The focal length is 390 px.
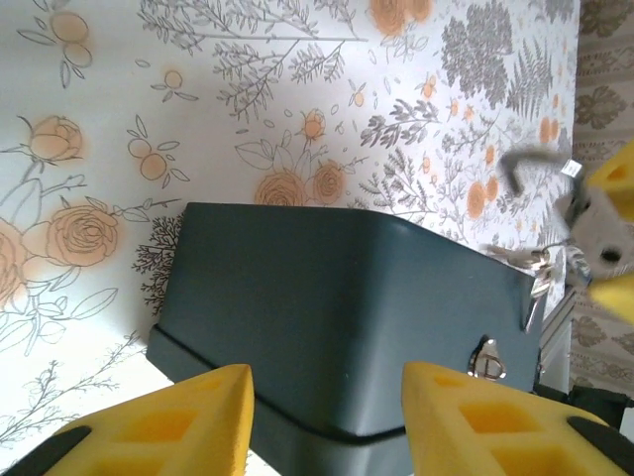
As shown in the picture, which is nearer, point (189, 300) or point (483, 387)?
point (483, 387)

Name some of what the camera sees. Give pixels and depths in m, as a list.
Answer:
- small metal hasp [487,359]: 0.151 m
- box [337,317]: 0.107 m

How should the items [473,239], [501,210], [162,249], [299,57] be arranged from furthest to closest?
[501,210] > [473,239] > [299,57] > [162,249]

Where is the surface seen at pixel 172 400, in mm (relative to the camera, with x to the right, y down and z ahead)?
(-28, 31, 72)

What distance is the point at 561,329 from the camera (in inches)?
27.88

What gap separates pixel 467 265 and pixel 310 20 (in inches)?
7.11

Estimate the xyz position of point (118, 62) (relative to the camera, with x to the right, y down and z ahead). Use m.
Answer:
(-0.087, -0.076, 0.165)

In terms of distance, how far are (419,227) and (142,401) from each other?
0.274 feet

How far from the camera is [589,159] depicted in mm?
664

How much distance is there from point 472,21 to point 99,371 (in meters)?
0.408

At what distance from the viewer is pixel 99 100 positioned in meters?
0.162

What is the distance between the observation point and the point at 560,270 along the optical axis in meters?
0.655

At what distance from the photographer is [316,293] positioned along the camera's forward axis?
11.4 cm

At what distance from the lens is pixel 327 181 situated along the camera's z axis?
0.848 feet

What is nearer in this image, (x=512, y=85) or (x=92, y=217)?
(x=92, y=217)

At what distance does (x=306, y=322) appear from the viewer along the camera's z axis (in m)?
0.114

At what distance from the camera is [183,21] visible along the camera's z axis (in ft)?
0.595

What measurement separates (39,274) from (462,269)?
164 mm
